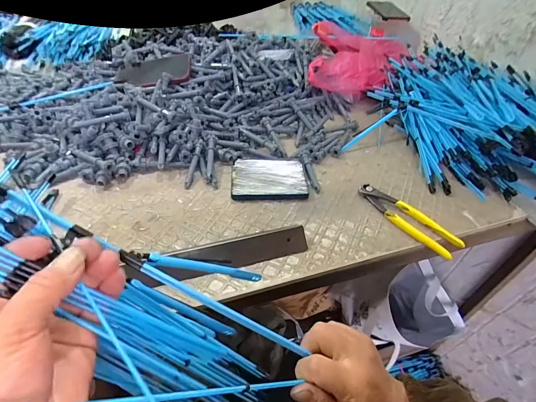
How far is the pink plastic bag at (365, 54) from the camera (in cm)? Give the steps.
Opposite edges: (312, 29), (410, 56)
Physical span across the view ≈ 25.3 cm
Apparent span = √((410 - 312)² + (56 - 29)²) = 102 px
Focal length ≈ 310 px
Depth = focal length · physical span / apparent span = 310 · 25.3 / 102 = 76.9 cm
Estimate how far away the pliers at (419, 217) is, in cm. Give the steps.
Opposite edges: (363, 184), (460, 248)
Physical span across the view ≈ 17.7 cm
Apparent span = √((460 - 363)² + (248 - 184)²) = 116 px
Depth = focal length · physical span / apparent span = 310 · 17.7 / 116 = 47.3 cm
